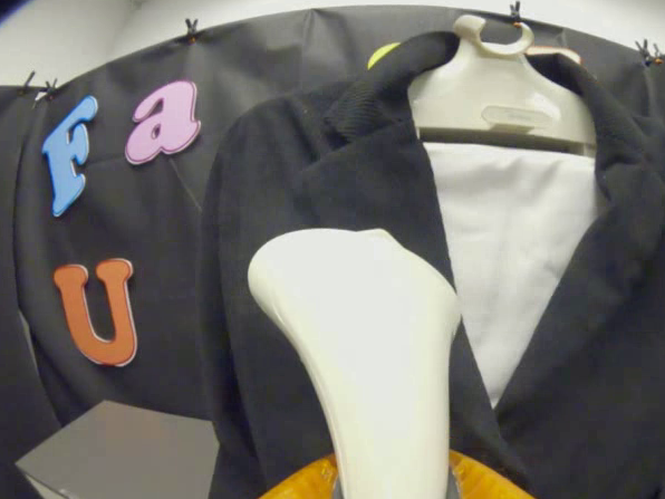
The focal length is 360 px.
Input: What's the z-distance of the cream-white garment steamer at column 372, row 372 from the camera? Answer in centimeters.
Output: 11.2 centimeters.
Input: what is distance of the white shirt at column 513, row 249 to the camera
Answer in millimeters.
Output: 192 millimeters.
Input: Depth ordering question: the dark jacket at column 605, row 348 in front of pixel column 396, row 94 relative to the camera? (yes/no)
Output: Yes.
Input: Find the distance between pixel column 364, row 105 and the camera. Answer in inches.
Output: 8.2 inches.
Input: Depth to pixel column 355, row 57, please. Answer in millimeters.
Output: 652 millimeters.
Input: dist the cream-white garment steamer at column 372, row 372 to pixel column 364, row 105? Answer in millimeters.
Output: 180 millimeters.
